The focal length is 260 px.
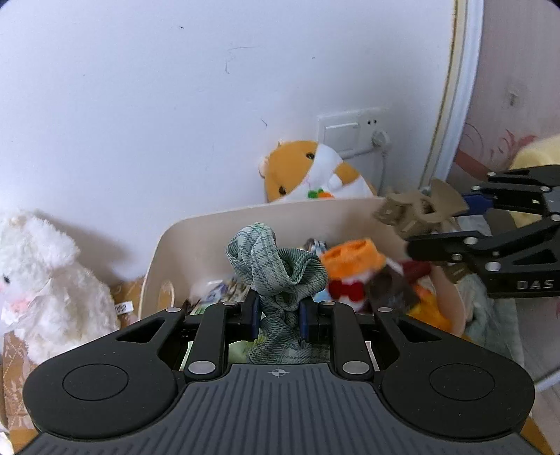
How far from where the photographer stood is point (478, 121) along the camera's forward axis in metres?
0.455

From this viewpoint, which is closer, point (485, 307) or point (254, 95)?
point (254, 95)

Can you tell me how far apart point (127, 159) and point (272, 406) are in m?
0.307

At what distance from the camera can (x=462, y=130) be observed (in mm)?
509

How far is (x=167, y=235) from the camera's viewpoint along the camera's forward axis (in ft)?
0.914

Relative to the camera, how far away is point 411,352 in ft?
0.198

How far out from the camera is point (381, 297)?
0.201 metres

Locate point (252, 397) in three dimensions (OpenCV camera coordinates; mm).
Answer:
(-6, 37, 49)

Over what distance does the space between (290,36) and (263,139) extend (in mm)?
151

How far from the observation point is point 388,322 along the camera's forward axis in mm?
83

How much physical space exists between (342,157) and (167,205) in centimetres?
30.0

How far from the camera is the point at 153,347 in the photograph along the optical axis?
66mm

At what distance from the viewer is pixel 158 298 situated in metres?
0.242

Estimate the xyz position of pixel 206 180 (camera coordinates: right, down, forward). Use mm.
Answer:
(-99, -67, 344)

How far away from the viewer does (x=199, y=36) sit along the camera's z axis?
21.8cm

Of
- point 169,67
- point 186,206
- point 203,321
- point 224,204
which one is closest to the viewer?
point 203,321

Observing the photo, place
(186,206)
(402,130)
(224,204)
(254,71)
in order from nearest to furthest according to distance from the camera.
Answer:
(254,71), (186,206), (224,204), (402,130)

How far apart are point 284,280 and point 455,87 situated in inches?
25.79

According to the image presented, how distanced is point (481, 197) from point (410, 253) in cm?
7.6

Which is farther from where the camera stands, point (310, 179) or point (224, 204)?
point (224, 204)

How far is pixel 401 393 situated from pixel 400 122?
1.787ft

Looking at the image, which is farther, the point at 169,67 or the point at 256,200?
the point at 256,200

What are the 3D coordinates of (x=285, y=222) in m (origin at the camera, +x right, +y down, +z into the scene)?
(0.008, -0.008, 0.322)
